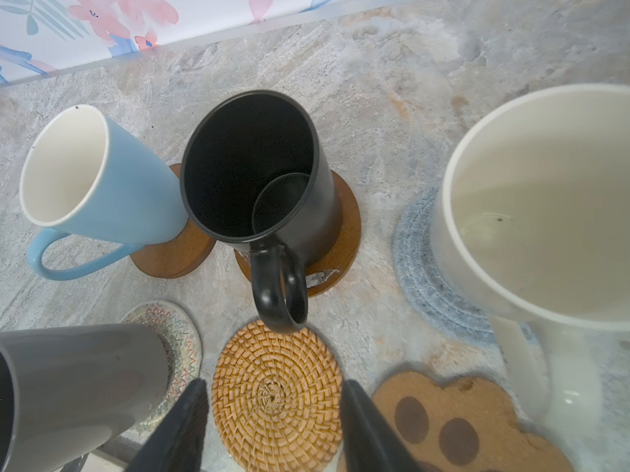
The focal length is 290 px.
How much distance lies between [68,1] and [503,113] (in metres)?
0.480

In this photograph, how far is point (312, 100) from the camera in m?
0.273

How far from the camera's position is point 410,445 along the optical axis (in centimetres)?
19.3

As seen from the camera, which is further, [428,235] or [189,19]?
[189,19]

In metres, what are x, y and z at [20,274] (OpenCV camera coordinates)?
(-0.370, 0.046, 0.312)

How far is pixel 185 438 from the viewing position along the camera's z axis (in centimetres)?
6.9

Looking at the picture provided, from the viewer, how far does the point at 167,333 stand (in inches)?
9.63

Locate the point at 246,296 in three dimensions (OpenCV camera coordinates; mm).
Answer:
(-61, 50, 244)

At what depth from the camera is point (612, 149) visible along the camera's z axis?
0.131 metres

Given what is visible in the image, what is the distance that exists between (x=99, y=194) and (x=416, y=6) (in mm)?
299

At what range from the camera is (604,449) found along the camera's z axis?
183 millimetres

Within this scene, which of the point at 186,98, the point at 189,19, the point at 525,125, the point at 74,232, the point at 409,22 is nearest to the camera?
the point at 525,125

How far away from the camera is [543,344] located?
11.9 cm

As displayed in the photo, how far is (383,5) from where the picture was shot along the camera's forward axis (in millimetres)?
282

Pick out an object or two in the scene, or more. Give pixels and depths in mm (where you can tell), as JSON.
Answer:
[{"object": "crochet coaster", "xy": [179, 343], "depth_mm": 240}, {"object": "cream mug", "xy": [578, 205]}, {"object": "grey mug", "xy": [40, 397], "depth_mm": 128}, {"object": "glossy dark disc", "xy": [344, 238], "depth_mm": 225}, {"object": "plain brown disc", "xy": [174, 255], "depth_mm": 255}, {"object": "grey-blue woven coaster", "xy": [417, 263], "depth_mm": 216}]

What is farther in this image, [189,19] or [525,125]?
[189,19]

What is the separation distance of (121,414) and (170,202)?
0.491 feet

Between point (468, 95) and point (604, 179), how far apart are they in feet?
0.422
